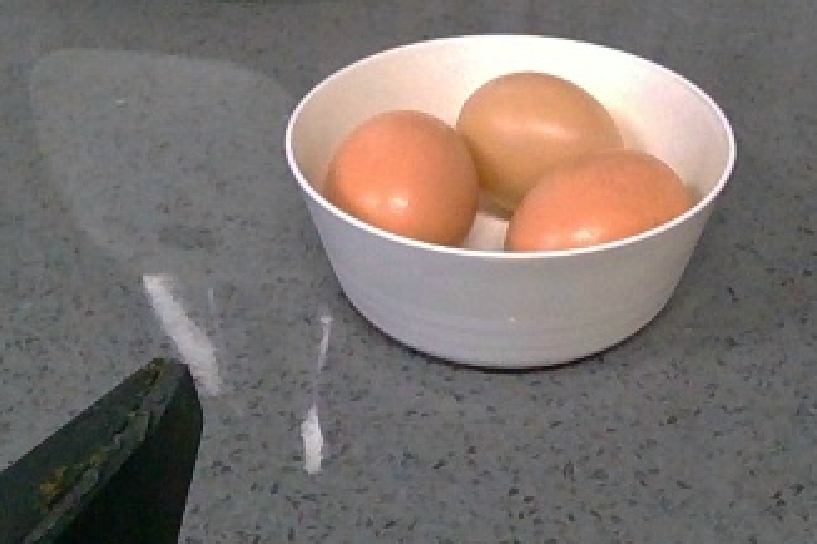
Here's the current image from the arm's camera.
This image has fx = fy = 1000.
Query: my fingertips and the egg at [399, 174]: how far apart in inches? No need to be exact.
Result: 7
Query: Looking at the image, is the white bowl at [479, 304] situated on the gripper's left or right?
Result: left
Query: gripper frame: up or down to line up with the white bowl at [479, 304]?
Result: down
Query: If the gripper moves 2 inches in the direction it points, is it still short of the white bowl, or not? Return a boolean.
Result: True
